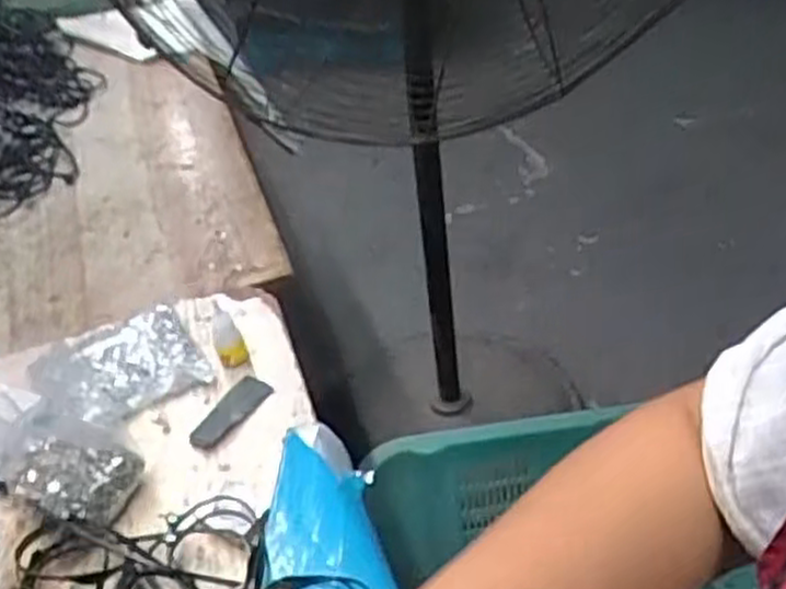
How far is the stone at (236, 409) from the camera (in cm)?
70.8
